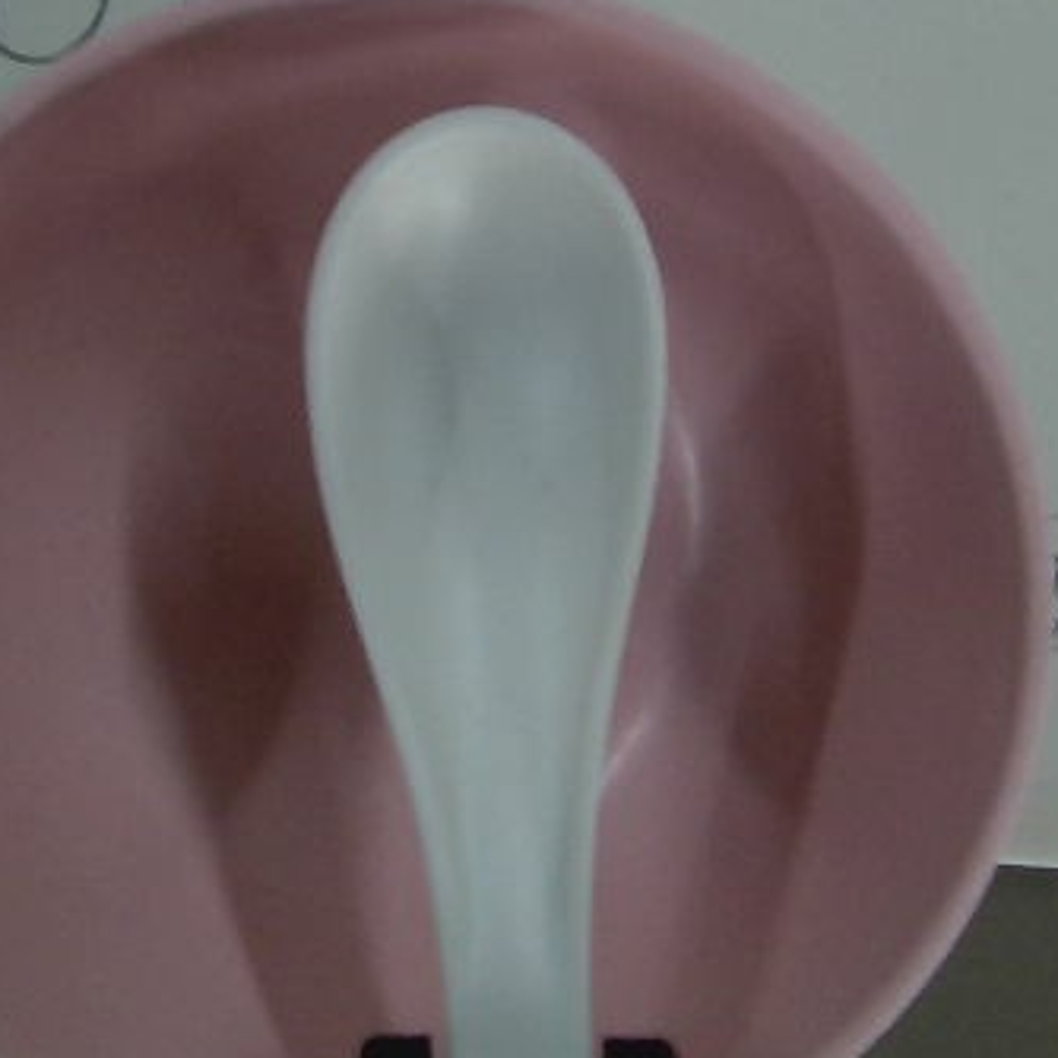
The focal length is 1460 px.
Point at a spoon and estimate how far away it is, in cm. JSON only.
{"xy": [486, 315], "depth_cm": 15.8}
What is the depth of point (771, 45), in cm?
25.5
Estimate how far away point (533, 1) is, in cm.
15.4
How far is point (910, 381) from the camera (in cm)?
17.4
